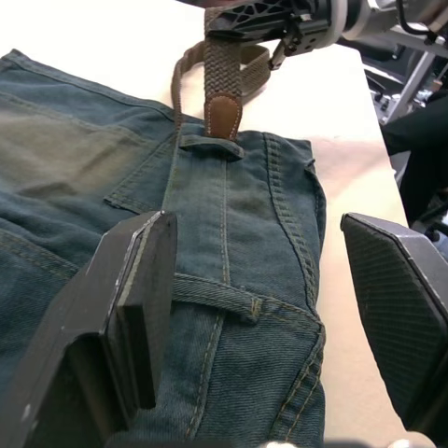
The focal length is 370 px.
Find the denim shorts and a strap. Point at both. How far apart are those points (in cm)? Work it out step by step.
Denim shorts: pixel (46, 156), depth ≈ 29.2 cm
Strap: pixel (228, 83), depth ≈ 30.3 cm
Difference across the image ≈ 15.8 cm
Depth difference = 30.3 - 29.2 = 1.1 cm
Straight-line distance = √(difference across the image² + depth difference²) = √(15.8² + 1.1²) = 15.8 cm
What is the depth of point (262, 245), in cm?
24.6
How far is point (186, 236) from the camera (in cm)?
24.1
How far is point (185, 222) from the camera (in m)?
0.252
